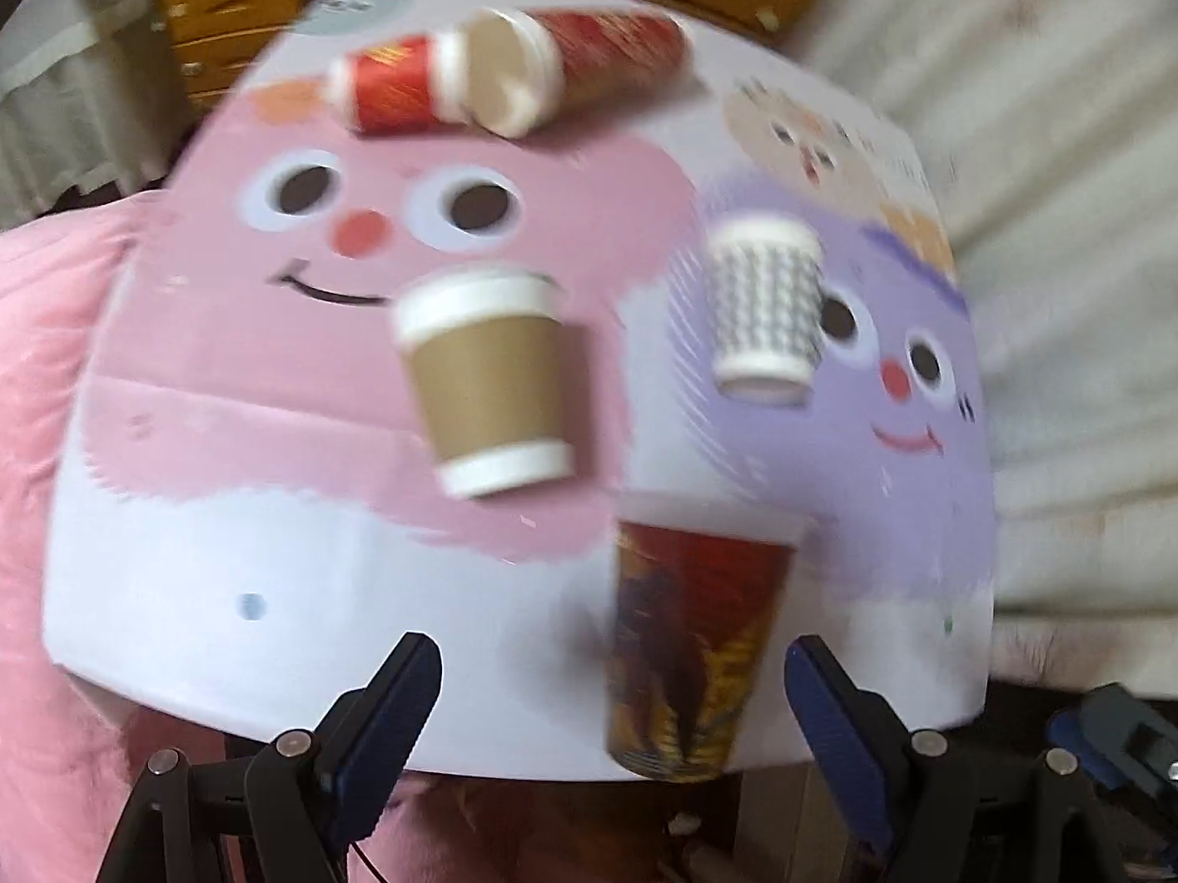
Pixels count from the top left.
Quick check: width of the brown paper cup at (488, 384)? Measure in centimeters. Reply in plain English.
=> It's about 6.4 cm across.
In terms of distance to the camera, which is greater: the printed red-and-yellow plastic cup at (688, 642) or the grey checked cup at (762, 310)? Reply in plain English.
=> the grey checked cup
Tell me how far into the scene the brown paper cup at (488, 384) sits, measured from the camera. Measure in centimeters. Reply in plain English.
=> 19.1 cm.
